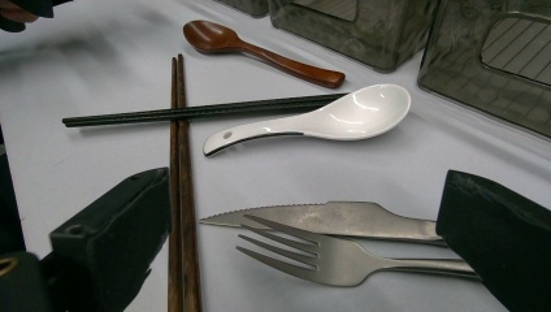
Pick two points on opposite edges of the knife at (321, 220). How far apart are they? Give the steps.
Physical size: about 1.6 cm
Edge pixels: (320, 233), (323, 204)
Size in pixels = sqrt((323 - 320)^2 + (233 - 204)^2) = 29 px
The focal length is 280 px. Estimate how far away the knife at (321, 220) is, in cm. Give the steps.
Depth = focal length * physical size / size in pixels = 280 * 1.6 / 29 = 15.4 cm
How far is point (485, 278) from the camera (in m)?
0.072
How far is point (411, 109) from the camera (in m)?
0.193
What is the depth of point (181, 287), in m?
0.134
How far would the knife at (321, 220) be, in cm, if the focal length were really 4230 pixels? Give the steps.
Depth = focal length * physical size / size in pixels = 4230 * 1.6 / 29 = 233.4 cm
